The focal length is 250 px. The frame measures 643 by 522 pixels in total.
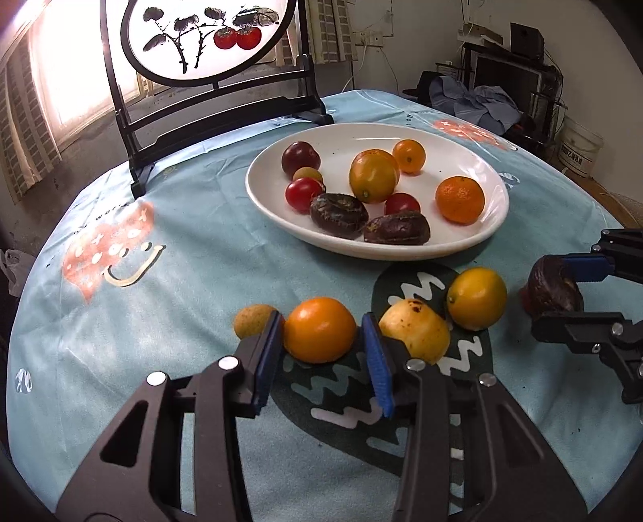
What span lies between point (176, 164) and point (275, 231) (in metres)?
0.284

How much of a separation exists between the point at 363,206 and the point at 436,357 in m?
0.117

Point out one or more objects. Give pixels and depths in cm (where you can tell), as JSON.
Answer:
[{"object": "small yellowish fruit", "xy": [253, 319], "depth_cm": 12.4}, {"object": "small orange fruit", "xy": [320, 329], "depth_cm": 11.3}, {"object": "white plate", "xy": [474, 237], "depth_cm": 13.6}, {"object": "dark wrinkled fruit", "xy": [553, 287]}, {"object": "spotted yellow fruit", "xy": [418, 329], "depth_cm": 10.6}, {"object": "black-framed painted screen", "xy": [209, 80], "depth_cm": 30.6}]

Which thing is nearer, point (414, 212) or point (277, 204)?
point (414, 212)

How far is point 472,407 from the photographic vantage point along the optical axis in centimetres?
5.8

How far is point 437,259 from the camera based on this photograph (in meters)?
0.169

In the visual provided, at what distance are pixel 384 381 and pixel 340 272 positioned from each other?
0.317ft

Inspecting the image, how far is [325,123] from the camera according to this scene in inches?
15.49

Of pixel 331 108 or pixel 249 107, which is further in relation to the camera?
pixel 331 108

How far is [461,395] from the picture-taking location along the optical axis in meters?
0.062

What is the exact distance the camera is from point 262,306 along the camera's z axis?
13.1 cm

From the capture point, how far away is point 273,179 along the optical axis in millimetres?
238

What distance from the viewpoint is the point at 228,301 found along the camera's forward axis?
159mm

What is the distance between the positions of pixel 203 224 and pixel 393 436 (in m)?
0.226

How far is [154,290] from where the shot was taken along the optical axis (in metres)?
0.168

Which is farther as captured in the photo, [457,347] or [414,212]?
[414,212]

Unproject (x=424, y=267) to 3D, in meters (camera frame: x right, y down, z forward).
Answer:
(0.073, 0.009, 0.165)

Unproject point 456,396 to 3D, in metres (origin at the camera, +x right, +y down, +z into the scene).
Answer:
(0.044, 0.047, 0.062)
